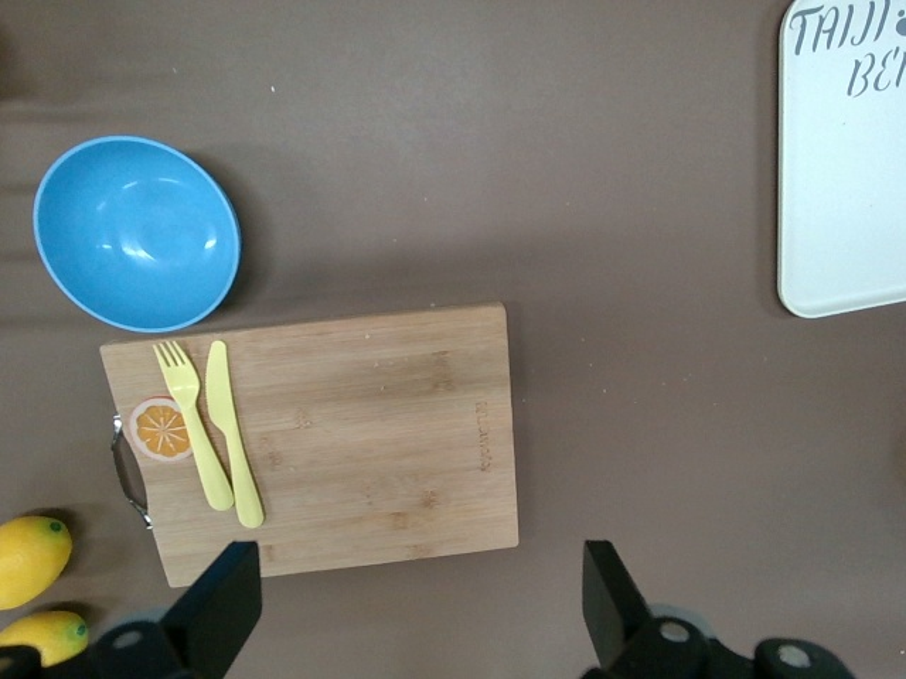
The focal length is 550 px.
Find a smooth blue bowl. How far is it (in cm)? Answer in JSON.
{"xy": [136, 232], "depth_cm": 41.0}
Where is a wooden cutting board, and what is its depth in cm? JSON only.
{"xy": [375, 418], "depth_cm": 47.1}
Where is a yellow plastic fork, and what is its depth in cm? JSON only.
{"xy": [180, 375], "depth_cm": 44.0}
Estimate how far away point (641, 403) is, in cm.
50.4
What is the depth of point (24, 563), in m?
0.445
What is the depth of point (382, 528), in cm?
50.3
